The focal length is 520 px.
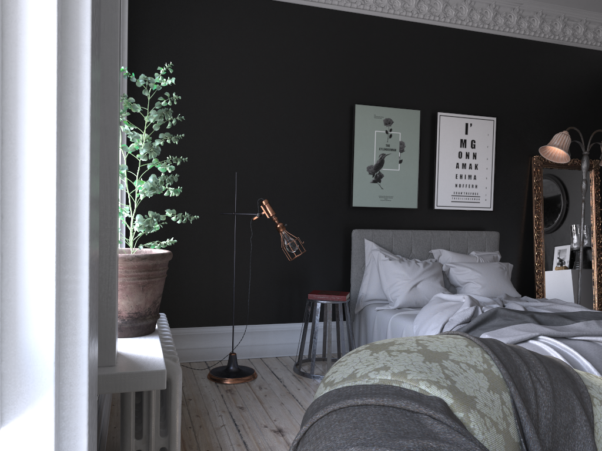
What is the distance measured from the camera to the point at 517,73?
600 centimetres

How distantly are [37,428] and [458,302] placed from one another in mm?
3974

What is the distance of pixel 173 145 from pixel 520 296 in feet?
12.1

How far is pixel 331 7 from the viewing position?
526cm

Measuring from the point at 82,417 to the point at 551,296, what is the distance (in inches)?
249

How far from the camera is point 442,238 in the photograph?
5.61 m

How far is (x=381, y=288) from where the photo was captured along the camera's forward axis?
201 inches

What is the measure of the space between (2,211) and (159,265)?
160cm

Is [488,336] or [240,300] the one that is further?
[240,300]

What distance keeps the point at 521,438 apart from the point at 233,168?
4.29 m

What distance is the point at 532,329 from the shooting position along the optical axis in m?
3.41

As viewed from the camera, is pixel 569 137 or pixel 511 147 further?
pixel 511 147

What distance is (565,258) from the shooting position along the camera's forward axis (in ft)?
20.2

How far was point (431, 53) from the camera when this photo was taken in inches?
223

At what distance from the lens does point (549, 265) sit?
609 centimetres

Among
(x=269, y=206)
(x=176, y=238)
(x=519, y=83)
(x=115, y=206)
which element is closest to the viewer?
(x=115, y=206)

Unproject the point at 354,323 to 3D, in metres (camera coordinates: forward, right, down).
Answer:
(5.27, 0.54, 0.89)

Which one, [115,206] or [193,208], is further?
[193,208]

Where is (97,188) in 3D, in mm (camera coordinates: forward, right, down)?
(756, -296, -69)

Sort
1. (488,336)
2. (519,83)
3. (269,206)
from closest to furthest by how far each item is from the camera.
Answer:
(488,336), (269,206), (519,83)

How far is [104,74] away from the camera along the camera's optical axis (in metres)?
1.67

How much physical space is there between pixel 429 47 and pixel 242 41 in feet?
6.74

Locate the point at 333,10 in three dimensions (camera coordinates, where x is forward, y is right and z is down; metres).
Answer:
(5.29, 0.33, -2.29)
